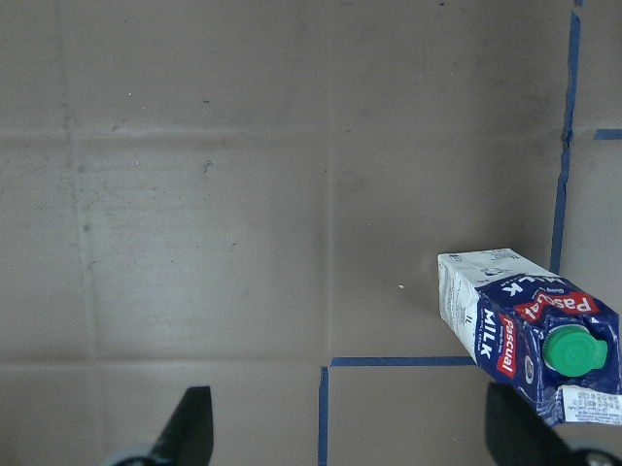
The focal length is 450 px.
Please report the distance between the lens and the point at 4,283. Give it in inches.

18

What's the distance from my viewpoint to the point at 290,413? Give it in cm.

50

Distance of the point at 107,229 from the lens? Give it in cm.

46

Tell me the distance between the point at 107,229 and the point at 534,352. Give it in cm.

40

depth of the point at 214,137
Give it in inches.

17

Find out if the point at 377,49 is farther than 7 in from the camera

yes

